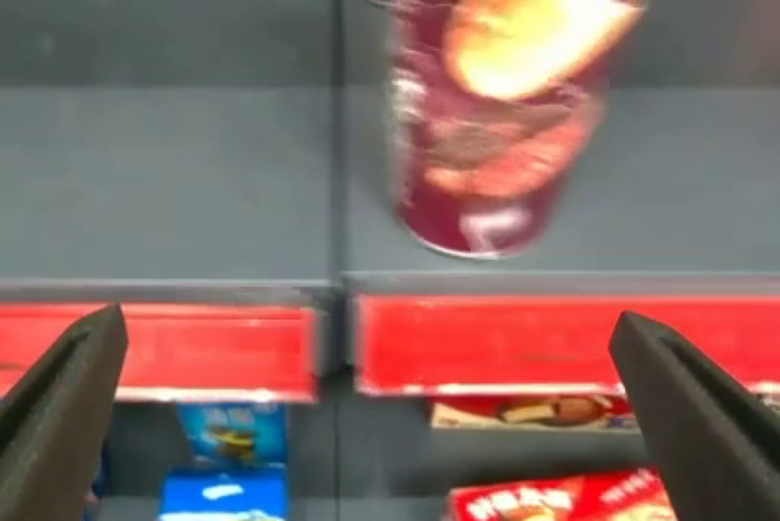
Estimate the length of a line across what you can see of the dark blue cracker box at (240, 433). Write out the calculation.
Physical span ≈ 9.6 cm
Opposite edges: (186, 433), (287, 433)
Span in pixels = 287 - 186 = 101 px
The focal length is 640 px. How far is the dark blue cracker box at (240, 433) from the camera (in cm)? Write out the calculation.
Depth = focal length * physical span / span in pixels = 640 * 9.6 / 101 = 60.8 cm
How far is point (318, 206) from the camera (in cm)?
27.4
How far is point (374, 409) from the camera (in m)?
0.68
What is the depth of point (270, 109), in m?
0.32
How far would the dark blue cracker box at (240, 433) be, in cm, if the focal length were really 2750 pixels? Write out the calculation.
Depth = focal length * physical span / span in pixels = 2750 * 9.6 / 101 = 261.4 cm
